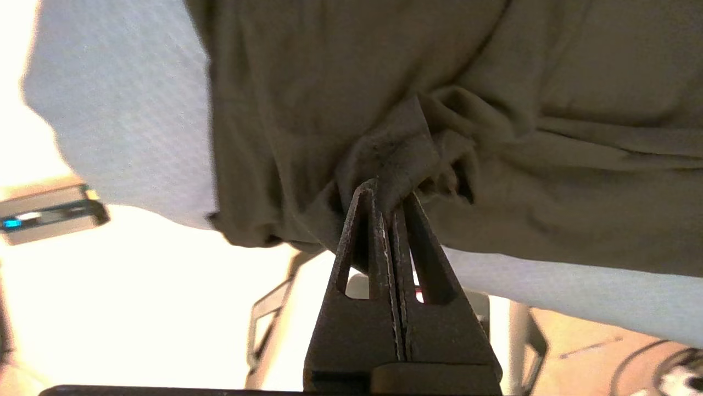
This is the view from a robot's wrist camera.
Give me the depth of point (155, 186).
25.5 cm
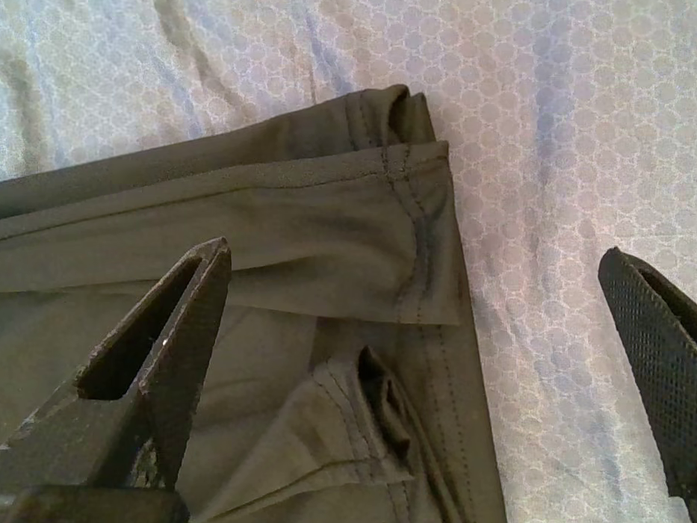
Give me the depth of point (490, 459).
16.3 cm
